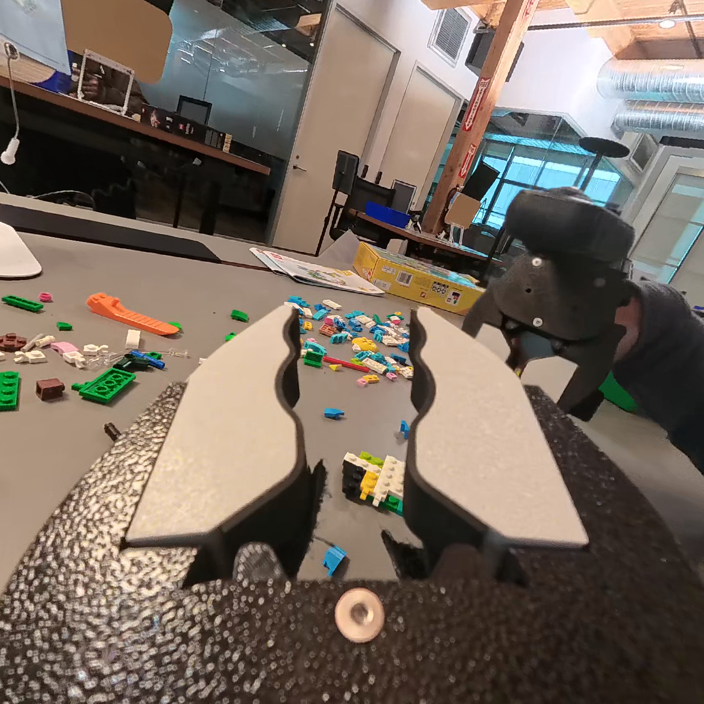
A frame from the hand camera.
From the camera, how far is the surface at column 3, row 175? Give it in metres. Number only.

1.460

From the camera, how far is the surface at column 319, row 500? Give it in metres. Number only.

0.219

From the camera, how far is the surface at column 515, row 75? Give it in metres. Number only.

4.673

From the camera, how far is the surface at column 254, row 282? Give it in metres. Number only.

0.544

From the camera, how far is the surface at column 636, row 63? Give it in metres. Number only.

4.066

